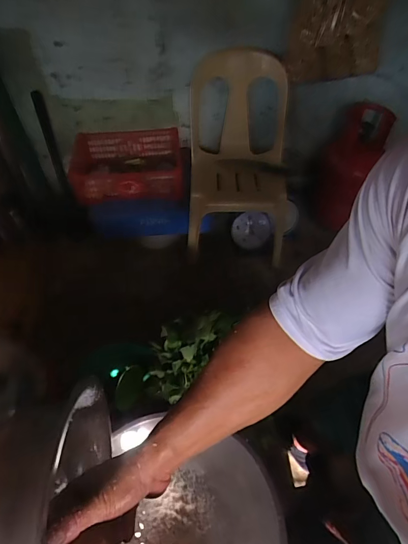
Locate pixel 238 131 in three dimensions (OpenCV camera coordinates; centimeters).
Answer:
(14.3, -58.4, 150.7)

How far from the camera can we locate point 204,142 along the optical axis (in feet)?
5.268

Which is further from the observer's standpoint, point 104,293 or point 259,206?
point 104,293

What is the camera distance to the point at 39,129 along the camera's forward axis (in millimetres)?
1578

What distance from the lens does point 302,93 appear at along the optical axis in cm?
125.2

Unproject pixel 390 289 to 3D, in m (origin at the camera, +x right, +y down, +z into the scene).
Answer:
(0.161, 0.015, 0.313)

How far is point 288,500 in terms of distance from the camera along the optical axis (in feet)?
3.614

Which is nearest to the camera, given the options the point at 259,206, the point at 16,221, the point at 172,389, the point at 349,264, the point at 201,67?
the point at 349,264

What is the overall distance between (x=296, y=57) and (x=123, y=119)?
2.312 ft

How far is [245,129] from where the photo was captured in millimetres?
1520

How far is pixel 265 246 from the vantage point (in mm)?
1662

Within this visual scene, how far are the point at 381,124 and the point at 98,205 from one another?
1.154 metres

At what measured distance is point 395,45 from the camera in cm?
114.9

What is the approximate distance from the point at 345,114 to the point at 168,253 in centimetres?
96.6

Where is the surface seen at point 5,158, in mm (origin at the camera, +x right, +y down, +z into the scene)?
(-861, -494, 1578)

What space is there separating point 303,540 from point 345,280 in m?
1.027

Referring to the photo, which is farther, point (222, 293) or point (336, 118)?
point (222, 293)

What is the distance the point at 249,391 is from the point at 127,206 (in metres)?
1.193

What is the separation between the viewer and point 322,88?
1.261m

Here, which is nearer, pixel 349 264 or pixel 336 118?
pixel 349 264

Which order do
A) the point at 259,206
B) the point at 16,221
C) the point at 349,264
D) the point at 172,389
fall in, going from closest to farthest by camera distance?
the point at 349,264 < the point at 172,389 < the point at 259,206 < the point at 16,221

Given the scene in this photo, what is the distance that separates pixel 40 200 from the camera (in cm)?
168.0

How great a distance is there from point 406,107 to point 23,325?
1.938 metres
